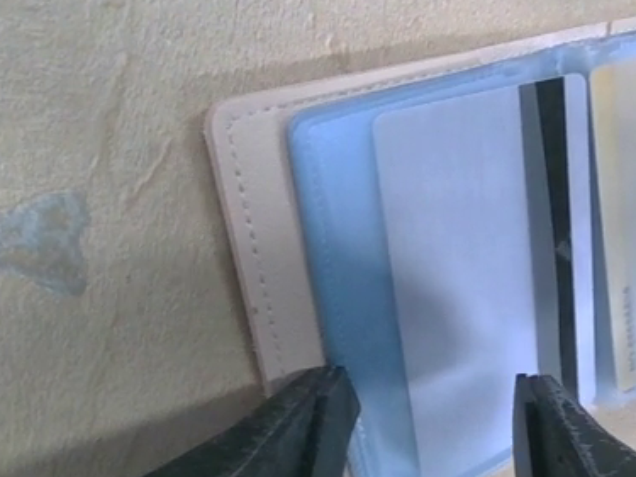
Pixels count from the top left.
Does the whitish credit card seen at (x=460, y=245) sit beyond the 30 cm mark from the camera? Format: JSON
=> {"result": false}
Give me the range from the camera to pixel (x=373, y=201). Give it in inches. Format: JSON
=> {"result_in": 5.8}
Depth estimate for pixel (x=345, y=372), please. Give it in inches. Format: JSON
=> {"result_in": 5.9}
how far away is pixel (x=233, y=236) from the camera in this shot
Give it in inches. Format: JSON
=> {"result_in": 5.6}
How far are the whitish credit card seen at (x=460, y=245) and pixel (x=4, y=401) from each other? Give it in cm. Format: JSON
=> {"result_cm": 8.9}
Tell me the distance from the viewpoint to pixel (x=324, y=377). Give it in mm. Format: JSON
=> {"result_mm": 139}
